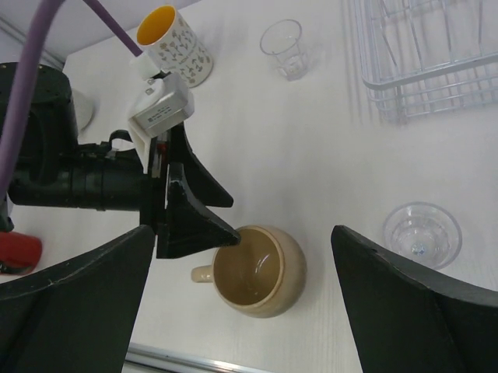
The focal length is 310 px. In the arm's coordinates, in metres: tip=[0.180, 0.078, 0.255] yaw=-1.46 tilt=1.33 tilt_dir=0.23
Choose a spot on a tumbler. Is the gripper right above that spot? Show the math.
Tumbler: at (282, 47)
Where the gripper would land: (338, 286)
Gap right in the picture ≈ -0.032 m
Gap up in the picture ≈ 0.347 m
Picture right, in the arm's axes = (cos(yaw), sin(yaw)) = (cos(-1.46), sin(-1.46)) = (0.111, -0.994)
Picture up, in the arm's axes = (-sin(yaw), cos(yaw)) = (0.994, 0.111)
Move = gap right × picture right + gap up × picture up = -0.032 × (0.111, -0.994) + 0.347 × (0.994, 0.111) = (0.341, 0.070) m
New position = tip + move = (0.180, 0.078) + (0.341, 0.070) = (0.521, 0.148) m
Length of the move = √(0.341² + 0.070²) = 0.348 m
Lined up (within 0.02 m)? 0.348 ≥ 0.02, so no
